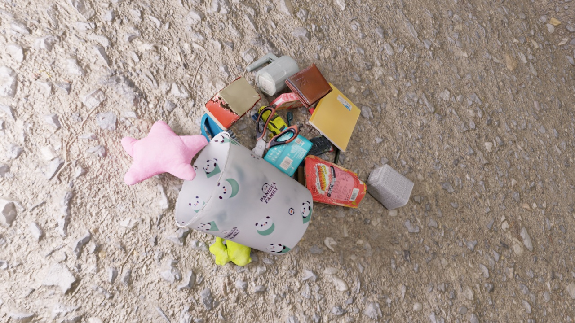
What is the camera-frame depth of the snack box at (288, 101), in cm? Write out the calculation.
Edges: (270, 104), (300, 100)
Physical size parallel to the image plane ≈ 9.0 cm
Size in pixels = sqrt((300 - 270)^2 + (104 - 100)^2) = 30 px
Focal length ≈ 410 px
Distance from the camera = focal length * physical size / size in pixels = 410 * 9.0 / 30 = 123.0 cm
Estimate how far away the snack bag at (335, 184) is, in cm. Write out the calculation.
Edges: (304, 167), (366, 192)
Physical size parallel to the image plane ≈ 18.8 cm
Size in pixels = sqrt((366 - 304)^2 + (192 - 167)^2) = 67 px
Distance from the camera = focal length * physical size / size in pixels = 410 * 18.8 / 67 = 115.0 cm
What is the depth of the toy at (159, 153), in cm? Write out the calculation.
Edges: (120, 141), (207, 141)
Physical size parallel to the image plane ≈ 20.1 cm
Size in pixels = 207 - 120 = 87 px
Distance from the camera = focal length * physical size / size in pixels = 410 * 20.1 / 87 = 94.7 cm
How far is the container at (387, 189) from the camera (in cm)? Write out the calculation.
Edges: (369, 174), (408, 201)
Physical size parallel to the image plane ≈ 14.5 cm
Size in pixels = sqrt((408 - 369)^2 + (201 - 174)^2) = 47 px
Distance from the camera = focal length * physical size / size in pixels = 410 * 14.5 / 47 = 126.5 cm
